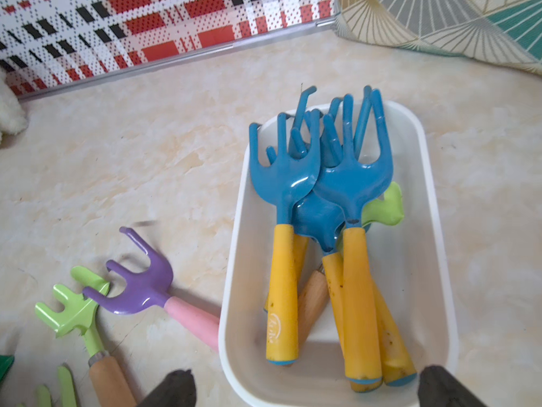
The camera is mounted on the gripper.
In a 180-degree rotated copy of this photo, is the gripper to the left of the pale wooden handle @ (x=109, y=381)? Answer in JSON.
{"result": "yes"}
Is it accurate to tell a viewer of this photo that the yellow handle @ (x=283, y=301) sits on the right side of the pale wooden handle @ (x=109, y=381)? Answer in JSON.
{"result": "yes"}
